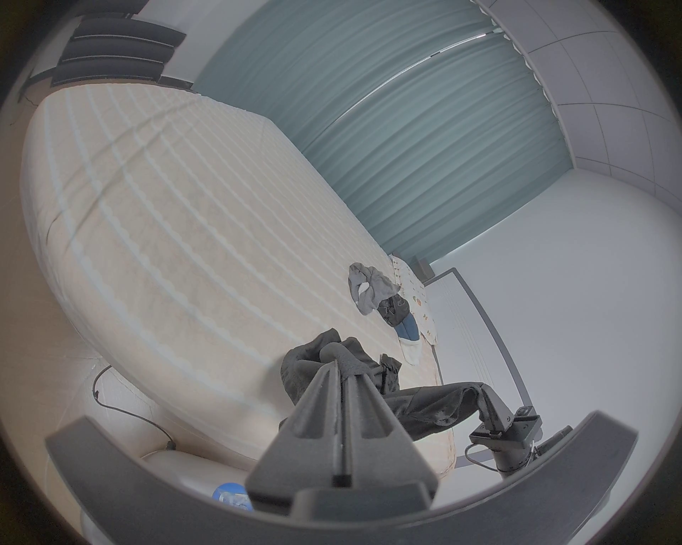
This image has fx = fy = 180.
<question>Estimate depth: point (340,128). Measure in centimeters.</question>
<answer>134.7 centimetres</answer>
<question>camera to point (235,146) distance pls
Measure in centimeters.</question>
<answer>54.5 centimetres</answer>
<question>Could you work out the distance between point (253,408) and point (492,376)? Measure in centimeters.</question>
<answer>114.2 centimetres</answer>
<question>300 centimetres — is point (362,168) closer than that to the camera? Return a boolean.</question>
<answer>true</answer>
